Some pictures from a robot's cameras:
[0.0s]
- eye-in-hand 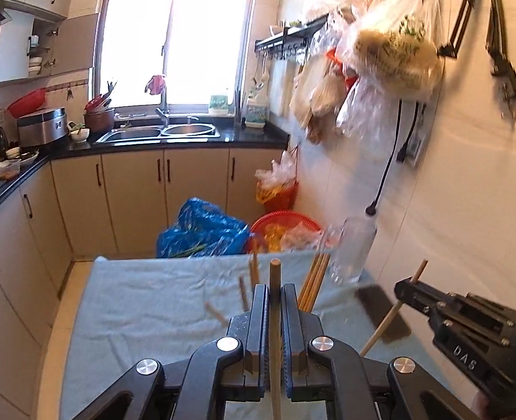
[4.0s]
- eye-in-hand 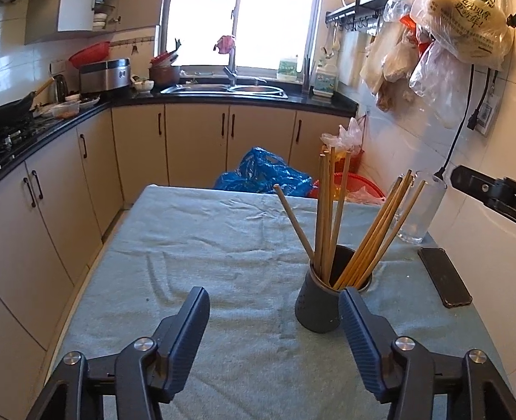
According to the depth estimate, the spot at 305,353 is 1.0 feet from the camera.
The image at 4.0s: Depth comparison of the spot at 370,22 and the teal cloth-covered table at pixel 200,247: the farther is the spot at 370,22.
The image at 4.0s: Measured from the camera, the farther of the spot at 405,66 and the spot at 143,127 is the spot at 143,127.
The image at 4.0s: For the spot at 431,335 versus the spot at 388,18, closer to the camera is the spot at 431,335.
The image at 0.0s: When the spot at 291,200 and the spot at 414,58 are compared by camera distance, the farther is the spot at 291,200.
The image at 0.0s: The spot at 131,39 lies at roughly 4.9 feet from the camera.
